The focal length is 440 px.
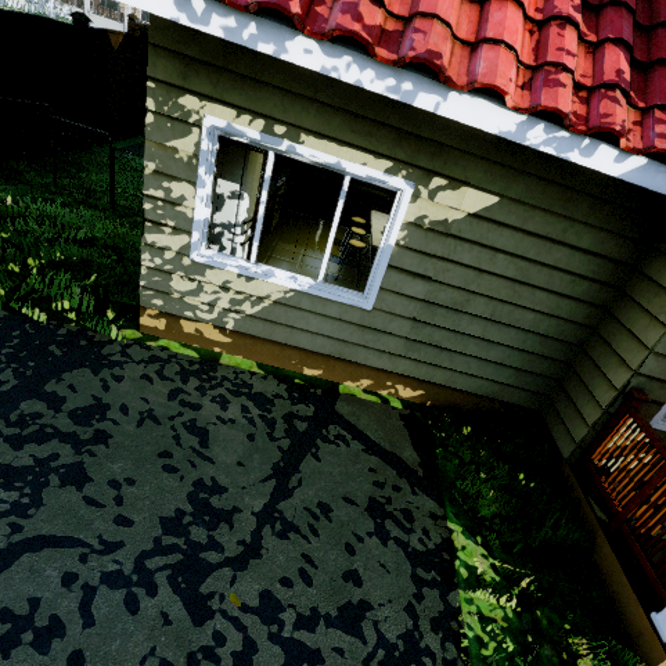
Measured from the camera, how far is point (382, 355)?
5.24 meters

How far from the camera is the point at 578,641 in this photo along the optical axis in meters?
3.24

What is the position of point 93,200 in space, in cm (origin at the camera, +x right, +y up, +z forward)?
(-424, 233, 837)

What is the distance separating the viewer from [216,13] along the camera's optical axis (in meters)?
3.41

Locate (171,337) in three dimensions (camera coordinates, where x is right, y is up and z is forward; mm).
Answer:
(-1889, -72, 5346)

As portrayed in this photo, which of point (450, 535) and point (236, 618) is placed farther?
point (450, 535)

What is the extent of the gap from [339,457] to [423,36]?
362 centimetres

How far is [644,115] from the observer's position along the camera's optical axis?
12.0 ft

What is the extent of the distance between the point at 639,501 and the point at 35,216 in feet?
27.4

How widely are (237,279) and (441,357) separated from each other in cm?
249

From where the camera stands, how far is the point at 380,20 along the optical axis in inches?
137

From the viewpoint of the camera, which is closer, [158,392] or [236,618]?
[236,618]

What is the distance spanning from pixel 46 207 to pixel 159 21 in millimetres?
4138

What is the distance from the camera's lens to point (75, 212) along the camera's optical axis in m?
7.16

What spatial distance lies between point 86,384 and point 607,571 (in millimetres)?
5145

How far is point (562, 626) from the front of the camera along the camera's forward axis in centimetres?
338

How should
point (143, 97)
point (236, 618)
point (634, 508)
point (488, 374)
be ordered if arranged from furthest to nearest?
1. point (143, 97)
2. point (488, 374)
3. point (634, 508)
4. point (236, 618)

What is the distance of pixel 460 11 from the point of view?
365 cm

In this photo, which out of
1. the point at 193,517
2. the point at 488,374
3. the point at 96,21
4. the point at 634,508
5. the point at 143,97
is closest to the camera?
the point at 193,517

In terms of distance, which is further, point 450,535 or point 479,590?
point 450,535

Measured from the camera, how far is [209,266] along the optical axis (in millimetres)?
4869

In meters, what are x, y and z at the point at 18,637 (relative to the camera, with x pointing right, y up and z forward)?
(-1.82, -1.78, 2.56)

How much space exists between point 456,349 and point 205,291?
292 cm
